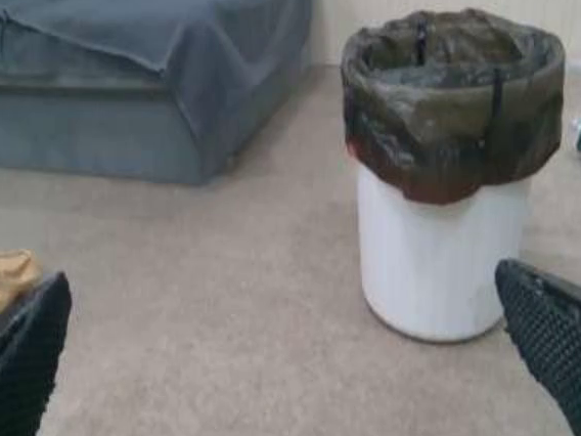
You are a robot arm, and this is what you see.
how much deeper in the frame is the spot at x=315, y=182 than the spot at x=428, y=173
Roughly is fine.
Estimated 53 centimetres.
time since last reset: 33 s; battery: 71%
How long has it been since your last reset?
33 seconds
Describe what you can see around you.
I see a light beige floor with a white round bin lined with a dark plastic bag standing on the right. At the upper left is a low piece of furniture covered in blue-grey fabric, with a pale wall behind. My dark, textured gripper fingers show at the lower left and right edges, with a bit of something tan by the left one.
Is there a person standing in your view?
No, there isn't.
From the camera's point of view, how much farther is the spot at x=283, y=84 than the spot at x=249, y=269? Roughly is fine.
64 centimetres behind.
